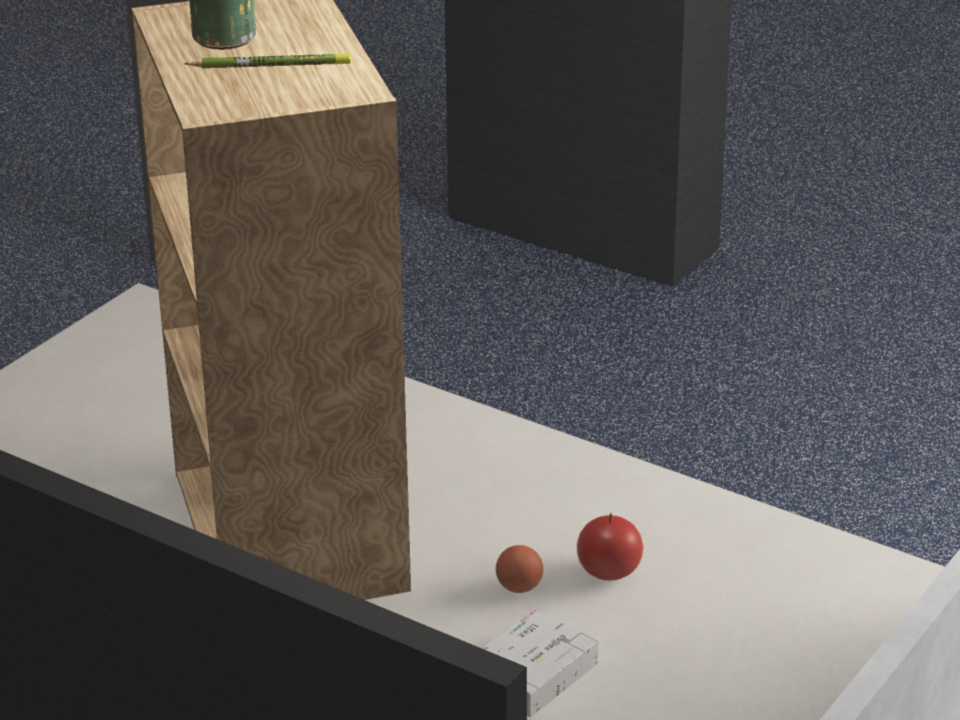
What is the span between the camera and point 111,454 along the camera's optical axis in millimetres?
2259

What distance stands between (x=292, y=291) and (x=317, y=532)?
243mm

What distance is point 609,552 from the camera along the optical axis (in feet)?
6.708

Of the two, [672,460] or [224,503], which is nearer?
[224,503]

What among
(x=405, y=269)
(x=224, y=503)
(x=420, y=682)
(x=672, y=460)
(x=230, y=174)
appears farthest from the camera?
(x=405, y=269)

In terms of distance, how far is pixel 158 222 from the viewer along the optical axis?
2081 millimetres

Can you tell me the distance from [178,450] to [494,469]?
304mm

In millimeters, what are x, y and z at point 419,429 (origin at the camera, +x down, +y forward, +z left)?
(69, 2292, 60)

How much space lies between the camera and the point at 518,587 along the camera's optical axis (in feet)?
6.705

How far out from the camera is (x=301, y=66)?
6.146 feet

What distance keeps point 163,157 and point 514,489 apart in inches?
18.18

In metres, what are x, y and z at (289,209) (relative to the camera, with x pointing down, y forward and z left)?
(-0.120, 1.837, 0.151)

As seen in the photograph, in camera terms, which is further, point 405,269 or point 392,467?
point 405,269

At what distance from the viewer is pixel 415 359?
3865mm

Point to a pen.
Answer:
(271, 61)

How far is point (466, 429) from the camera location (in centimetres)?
229.2

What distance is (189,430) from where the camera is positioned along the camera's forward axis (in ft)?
7.224

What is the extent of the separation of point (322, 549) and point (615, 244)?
7.024ft
